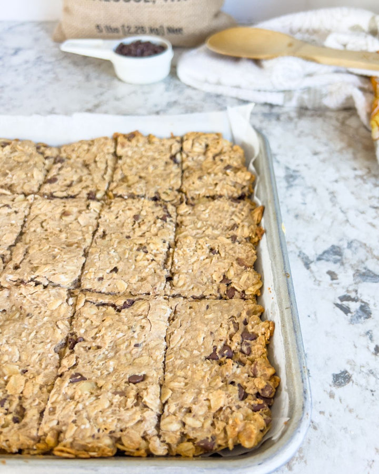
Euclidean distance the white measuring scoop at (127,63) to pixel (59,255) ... 0.245 m
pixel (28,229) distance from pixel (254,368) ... 0.219 m
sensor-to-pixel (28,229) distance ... 0.569 m
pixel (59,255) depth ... 0.551 m
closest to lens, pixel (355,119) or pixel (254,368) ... pixel (254,368)
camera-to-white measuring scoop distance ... 0.699 m
